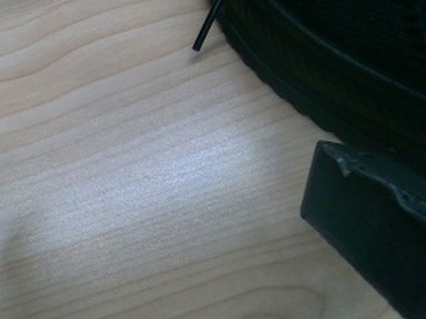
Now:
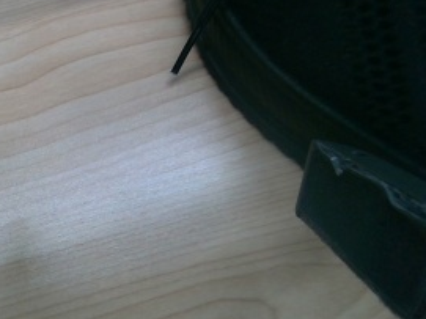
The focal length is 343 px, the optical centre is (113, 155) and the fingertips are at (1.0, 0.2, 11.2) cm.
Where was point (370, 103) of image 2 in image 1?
out of view
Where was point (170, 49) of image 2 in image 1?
[190, 25]
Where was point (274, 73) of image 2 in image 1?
[307, 38]
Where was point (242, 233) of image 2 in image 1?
[281, 214]
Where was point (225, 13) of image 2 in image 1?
out of view
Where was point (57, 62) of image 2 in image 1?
[70, 45]
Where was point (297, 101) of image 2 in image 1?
[336, 66]
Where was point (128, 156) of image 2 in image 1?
[150, 138]
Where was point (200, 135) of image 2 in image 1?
[227, 113]
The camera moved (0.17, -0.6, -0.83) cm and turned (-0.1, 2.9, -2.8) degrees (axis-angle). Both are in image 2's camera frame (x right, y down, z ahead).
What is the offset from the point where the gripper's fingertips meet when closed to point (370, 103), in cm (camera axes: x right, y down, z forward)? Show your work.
In image 1: out of view, so can't triangulate
Depth by eye ≈ 10.1 cm
Right of the camera = (x - centre x) * depth / focal length = (370 - 113) * 10.1 / 343 = 7.6 cm
Down from the camera = (y - centre y) * depth / focal length = (103 - 155) * 10.1 / 343 = -1.5 cm
From the fingertips = (right, down, depth) - fingertips = (7.6, -1.5, 10.1) - (1.0, 0.2, 11.2) = (6.6, -1.7, -1.1) cm
Would closing now pinch that exact spot? no
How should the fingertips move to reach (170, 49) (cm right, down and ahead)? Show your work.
In image 1: (190, 25)
Lens distortion: small
Corrected for the turn = (190, 25) rotated by (0.1, -2.9, 2.8) degrees = (178, 29)
Shift in y = 29 - 49 = -20 px
Pixels from centre = 29 - 155 = -126 px
Depth = (focal length * move down - pixels from centre * move ahead) / shift = (343 * (-0.6) - (-126) * (-0.83)) / (-20) = (-205.8 - 104.58) / (-20) = -310.38 / (-20) = 15.5 cm
Right of the camera = (x - centre x) * depth / focal length = (170 - 113) * 15.5 / 343 = 2.6 cm
Down from the camera = (y - centre y) * depth / focal length = (49 - 155) * 15.5 / 343 = -4.8 cm
From the fingertips = (right, down, depth) - fingertips = (2.6, -4.8, 15.5) - (1.0, 0.2, 11.2) = (1.6, -5.0, 4.3) cm
Would closing now pinch that exact spot? no
